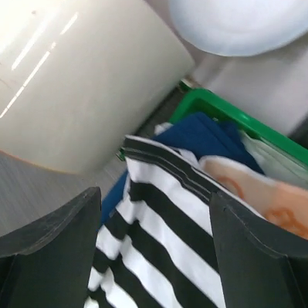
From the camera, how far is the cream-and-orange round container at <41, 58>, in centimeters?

23cm from the camera.

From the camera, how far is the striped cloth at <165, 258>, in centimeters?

26cm from the camera.

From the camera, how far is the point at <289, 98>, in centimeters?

32cm from the camera.

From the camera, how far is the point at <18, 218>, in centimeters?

52cm from the camera.

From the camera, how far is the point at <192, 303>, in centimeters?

24cm from the camera.

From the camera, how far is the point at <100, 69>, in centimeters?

25cm from the camera.

